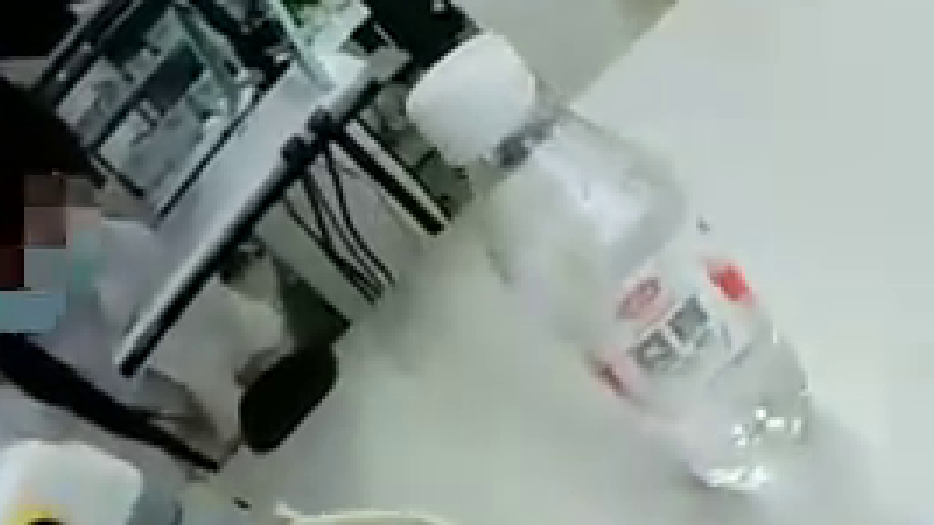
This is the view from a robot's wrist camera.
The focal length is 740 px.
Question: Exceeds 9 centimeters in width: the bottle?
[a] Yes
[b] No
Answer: b

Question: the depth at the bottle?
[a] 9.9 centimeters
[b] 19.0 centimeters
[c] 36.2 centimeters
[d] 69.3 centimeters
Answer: b

